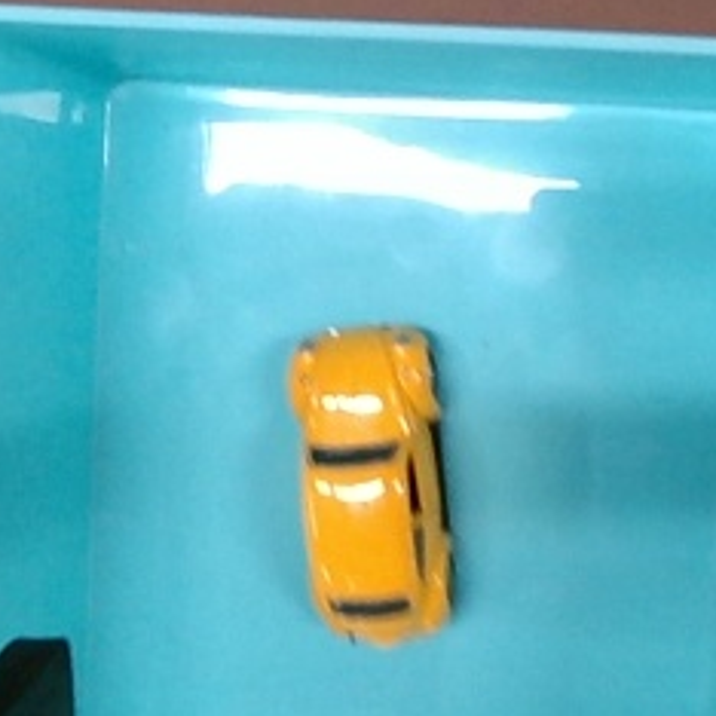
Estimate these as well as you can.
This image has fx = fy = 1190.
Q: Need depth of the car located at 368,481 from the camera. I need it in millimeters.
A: ~370 mm.
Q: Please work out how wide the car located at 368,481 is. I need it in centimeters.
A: ~4.7 cm.
